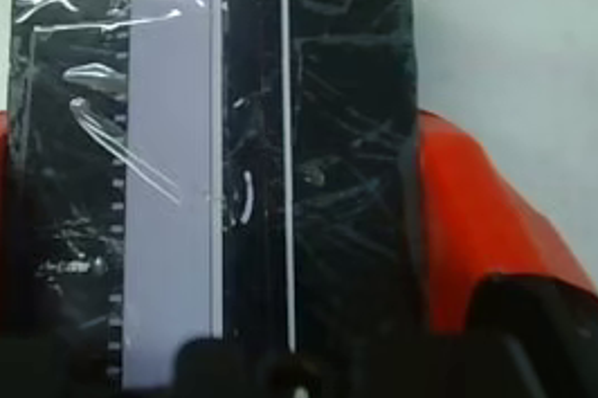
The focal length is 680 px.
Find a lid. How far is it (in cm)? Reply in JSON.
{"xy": [212, 86], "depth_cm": 10.3}
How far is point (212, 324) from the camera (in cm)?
9.5
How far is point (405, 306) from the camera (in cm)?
9.6
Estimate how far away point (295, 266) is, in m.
0.097
